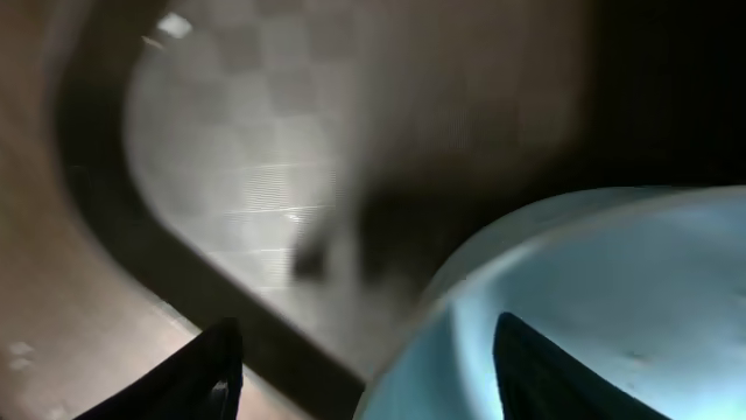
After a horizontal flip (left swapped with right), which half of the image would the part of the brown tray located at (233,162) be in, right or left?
right

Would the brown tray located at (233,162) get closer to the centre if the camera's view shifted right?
no

